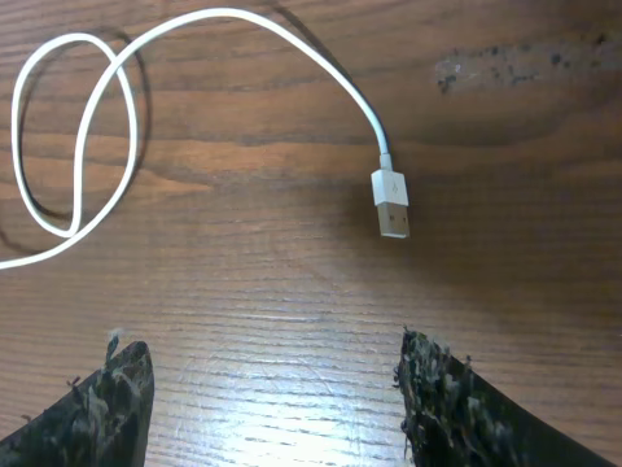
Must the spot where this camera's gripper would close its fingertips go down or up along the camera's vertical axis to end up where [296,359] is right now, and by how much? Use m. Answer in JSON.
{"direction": "down", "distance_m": 0.019}

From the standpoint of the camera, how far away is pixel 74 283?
0.203m

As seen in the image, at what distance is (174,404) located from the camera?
18.7 centimetres

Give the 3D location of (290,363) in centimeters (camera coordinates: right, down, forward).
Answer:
(-0.9, 5.5, 17.8)

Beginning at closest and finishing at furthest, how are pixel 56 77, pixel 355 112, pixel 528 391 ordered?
pixel 528 391 < pixel 355 112 < pixel 56 77

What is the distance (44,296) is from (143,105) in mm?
112

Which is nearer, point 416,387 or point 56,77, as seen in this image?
point 416,387

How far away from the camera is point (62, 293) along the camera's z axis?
0.668 feet

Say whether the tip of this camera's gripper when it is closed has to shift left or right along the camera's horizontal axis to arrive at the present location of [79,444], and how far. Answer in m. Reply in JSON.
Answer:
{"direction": "left", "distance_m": 0.027}

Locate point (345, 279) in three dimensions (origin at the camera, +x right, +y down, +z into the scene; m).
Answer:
(0.014, 0.019, 0.177)

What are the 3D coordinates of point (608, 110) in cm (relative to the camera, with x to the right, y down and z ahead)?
(10.7, -4.4, 16.3)

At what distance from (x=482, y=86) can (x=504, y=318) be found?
90 millimetres

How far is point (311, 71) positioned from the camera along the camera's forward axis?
0.613 ft

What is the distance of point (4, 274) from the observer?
0.695 ft

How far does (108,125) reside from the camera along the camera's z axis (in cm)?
20.6

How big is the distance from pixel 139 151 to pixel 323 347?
0.422 ft

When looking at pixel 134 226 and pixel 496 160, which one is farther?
pixel 134 226

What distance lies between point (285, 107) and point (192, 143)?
1.88 inches

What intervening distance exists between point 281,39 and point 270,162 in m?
0.057

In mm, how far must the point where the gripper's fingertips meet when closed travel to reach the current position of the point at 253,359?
91

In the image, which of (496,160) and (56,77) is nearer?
(496,160)

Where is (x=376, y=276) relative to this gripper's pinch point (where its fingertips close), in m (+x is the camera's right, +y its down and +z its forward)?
(0.036, -0.017, 0.080)

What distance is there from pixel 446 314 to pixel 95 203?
0.564ft

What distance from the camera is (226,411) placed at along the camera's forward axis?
18.2 centimetres

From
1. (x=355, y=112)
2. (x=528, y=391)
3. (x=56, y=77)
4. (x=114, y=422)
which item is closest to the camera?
(x=114, y=422)

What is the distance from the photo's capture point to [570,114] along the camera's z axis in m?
0.166

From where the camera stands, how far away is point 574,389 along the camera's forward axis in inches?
6.22
